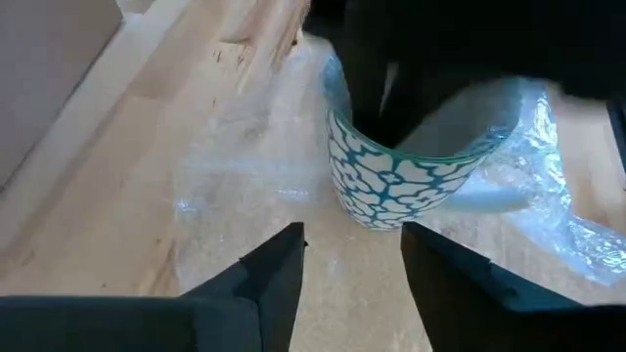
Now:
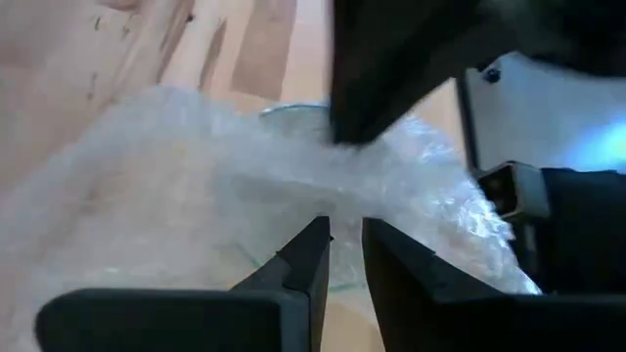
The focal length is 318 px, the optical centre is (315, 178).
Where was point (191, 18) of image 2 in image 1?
[295, 42]
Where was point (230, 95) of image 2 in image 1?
hidden
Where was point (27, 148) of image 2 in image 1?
[163, 165]
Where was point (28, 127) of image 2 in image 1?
[164, 147]
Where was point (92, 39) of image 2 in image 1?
[214, 70]
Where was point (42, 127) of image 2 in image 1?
[174, 147]
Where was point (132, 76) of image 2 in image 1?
[245, 99]
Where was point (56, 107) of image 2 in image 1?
[185, 129]
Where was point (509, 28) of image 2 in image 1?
moved
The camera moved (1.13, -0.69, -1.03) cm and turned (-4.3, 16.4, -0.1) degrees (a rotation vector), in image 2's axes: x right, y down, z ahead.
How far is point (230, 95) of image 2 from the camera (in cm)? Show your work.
Match in image 1: hidden, so can't triangulate
Depth ≈ 26.4 cm
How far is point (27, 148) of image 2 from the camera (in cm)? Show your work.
Match in image 1: (163, 165)
Lens distortion: small
Without the rotation = (163, 165) rotated by (4.3, -16.4, 0.1) degrees = (28, 135)
Parallax in y = 135 - 148 = -13 px
Pixels from centre = 135 - 178 = -43 px
Depth = (focal length * move down - pixels from centre * move ahead) / parallax = (318 * (-0.69) - (-43) * (-1.03)) / (-13) = (-219.42 - 44.29) / (-13) = -263.71 / (-13) = 20.3 cm
